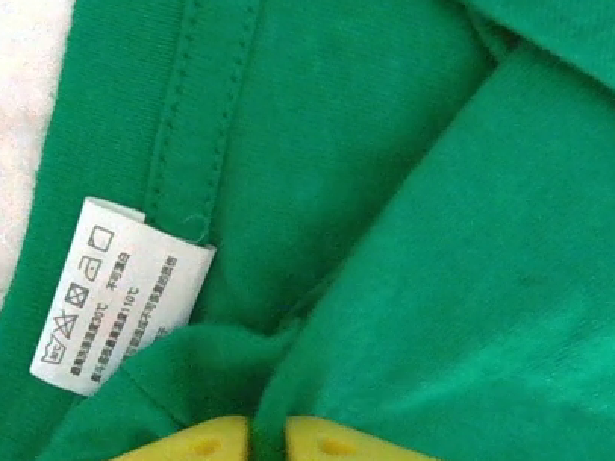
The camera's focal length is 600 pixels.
<question>Is the care label near column 123, row 296 out past 22 cm from the camera? True or false?</question>
<answer>false</answer>
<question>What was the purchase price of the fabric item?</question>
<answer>The photo cannot tell that.</answer>
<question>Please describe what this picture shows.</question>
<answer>The picture shows a close-up of green fabric with a white printed tag attached near a seam, a pale surface at the left edge, and two yellow gripper fingers at the bottom.</answer>
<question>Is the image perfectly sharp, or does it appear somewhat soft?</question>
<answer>The image appears somewhat soft, with limited fine detail.</answer>
